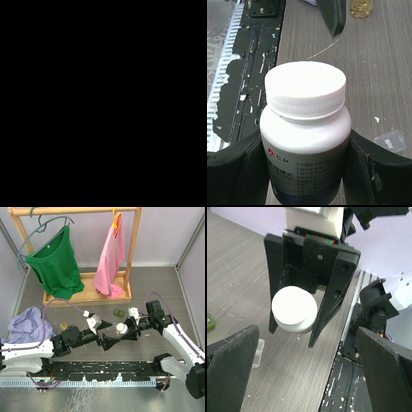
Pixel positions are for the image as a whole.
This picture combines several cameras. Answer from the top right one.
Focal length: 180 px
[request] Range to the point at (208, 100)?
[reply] 0.352 meters
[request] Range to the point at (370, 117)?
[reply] 0.300 meters
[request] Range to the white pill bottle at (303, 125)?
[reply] 0.084 meters
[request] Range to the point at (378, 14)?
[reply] 0.384 meters
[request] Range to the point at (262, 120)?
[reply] 0.096 meters
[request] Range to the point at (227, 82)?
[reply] 0.363 meters
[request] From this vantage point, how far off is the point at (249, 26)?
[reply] 0.415 meters
